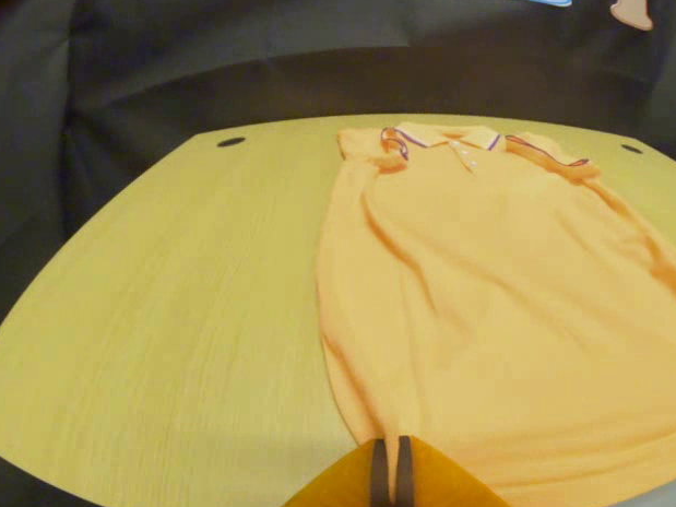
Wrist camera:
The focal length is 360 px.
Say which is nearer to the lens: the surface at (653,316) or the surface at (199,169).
The surface at (653,316)
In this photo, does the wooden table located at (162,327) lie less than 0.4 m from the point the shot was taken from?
Yes
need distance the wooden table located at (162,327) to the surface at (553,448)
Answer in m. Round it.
0.27 m
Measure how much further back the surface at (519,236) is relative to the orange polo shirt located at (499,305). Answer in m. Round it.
0.07 m
